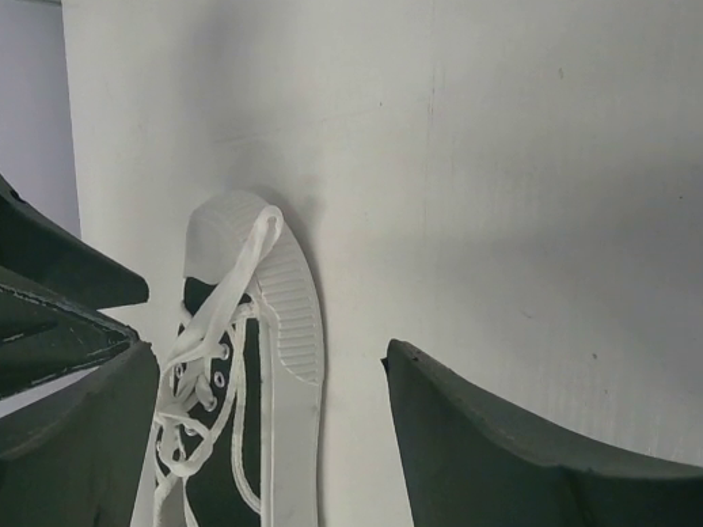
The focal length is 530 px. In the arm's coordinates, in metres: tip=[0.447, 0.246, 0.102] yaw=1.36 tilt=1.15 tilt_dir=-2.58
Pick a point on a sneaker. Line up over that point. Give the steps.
Sneaker: pixel (238, 409)
Spot straight below the gripper: (470, 316)
Gap right in the image ≈ -0.099 m
Gap up in the image ≈ -0.060 m
Image right, in the arm's axes = (cos(yaw), sin(yaw)) = (cos(1.36), sin(1.36)) = (0.209, 0.978)
Image up, in the arm's axes = (-sin(yaw), cos(yaw)) = (-0.978, 0.209)
Move = gap right × image right + gap up × image up = -0.099 × (0.209, 0.978) + (-0.060) × (-0.978, 0.209) = (0.038, -0.109) m
Goal = tip + move = (0.447, 0.246) + (0.038, -0.109) = (0.485, 0.137) m
Length of the move = √(0.038² + (-0.109)²) = 0.115 m
Lined up before moving (within 0.02 m)? 0.115 ≥ 0.02, so no
